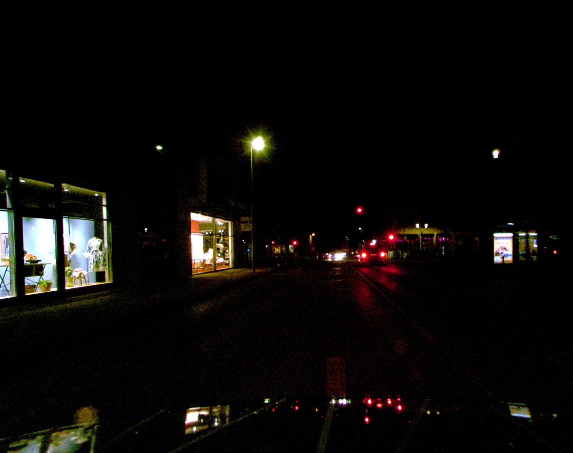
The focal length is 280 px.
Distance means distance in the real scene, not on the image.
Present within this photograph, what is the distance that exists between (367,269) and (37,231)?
17162 millimetres

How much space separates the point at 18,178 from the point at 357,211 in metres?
28.9

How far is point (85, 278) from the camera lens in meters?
10.6

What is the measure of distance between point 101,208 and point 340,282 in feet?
31.8

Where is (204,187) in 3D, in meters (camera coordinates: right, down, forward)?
(-4.61, -2.25, 18.49)

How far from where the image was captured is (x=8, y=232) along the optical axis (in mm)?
9341

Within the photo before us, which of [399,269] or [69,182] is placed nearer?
[69,182]

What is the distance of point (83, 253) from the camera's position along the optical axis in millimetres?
11440

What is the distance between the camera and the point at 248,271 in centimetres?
2052

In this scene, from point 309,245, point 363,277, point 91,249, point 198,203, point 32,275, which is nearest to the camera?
point 32,275

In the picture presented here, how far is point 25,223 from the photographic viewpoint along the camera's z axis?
9.78 meters

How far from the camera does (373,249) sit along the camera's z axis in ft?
74.3

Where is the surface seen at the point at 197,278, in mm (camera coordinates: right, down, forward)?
(-4442, 2821, 15833)

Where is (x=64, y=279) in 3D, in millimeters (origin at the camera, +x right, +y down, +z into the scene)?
(-6765, 1724, 10183)

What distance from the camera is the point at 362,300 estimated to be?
8.61 m

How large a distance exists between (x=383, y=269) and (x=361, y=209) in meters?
15.1

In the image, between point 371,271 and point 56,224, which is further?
point 371,271

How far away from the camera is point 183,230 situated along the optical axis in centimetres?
1592

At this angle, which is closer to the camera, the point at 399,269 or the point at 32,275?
the point at 32,275

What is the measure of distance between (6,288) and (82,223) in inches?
161

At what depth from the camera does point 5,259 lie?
9185mm

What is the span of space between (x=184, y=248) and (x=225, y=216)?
442 centimetres

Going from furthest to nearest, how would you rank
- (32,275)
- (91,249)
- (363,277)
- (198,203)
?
(198,203) → (363,277) → (91,249) → (32,275)
